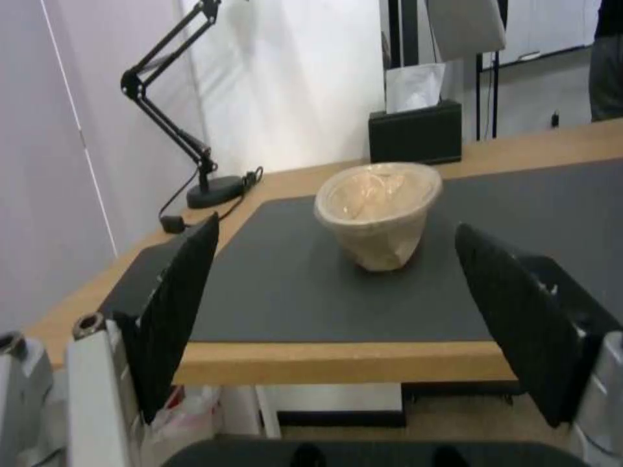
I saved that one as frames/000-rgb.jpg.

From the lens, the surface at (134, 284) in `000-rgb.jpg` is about 8.7cm away.
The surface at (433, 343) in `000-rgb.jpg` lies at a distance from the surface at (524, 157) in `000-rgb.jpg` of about 51.4cm.
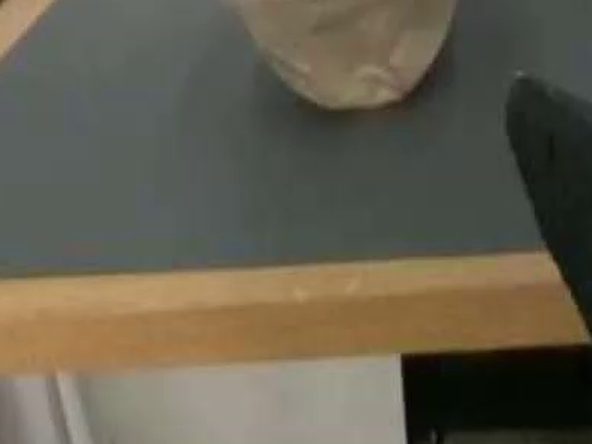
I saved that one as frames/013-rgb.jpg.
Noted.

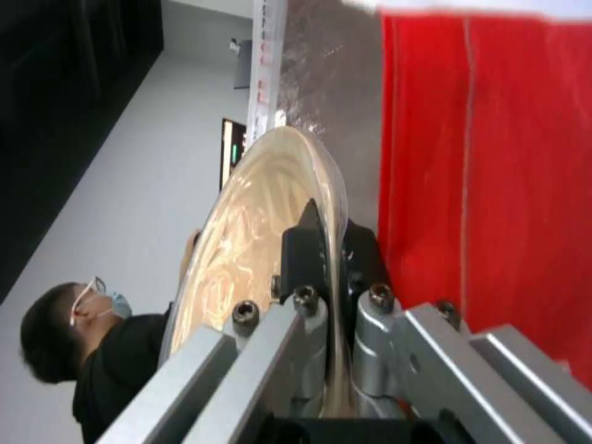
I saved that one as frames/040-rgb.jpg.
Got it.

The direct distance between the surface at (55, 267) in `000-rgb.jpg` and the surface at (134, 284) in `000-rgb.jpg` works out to 103.0cm.
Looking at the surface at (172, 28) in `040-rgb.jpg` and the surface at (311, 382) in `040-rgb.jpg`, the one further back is the surface at (172, 28) in `040-rgb.jpg`.
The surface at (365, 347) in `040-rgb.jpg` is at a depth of 9.5cm.
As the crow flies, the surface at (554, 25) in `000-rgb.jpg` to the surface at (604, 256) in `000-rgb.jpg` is 276.2cm.
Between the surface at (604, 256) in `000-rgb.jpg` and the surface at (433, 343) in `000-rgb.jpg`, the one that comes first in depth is the surface at (433, 343) in `000-rgb.jpg`.
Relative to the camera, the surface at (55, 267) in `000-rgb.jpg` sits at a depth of 87.1cm.
